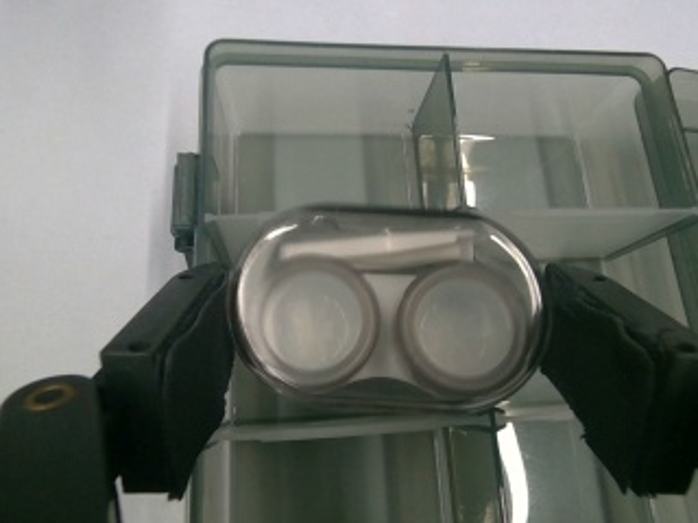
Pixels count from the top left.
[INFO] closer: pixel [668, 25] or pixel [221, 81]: pixel [221, 81]
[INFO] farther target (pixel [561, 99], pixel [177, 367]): pixel [561, 99]
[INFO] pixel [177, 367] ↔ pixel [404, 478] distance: 9.3 cm
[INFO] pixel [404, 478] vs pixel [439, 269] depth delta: 5.3 cm
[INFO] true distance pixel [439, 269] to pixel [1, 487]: 6.6 cm
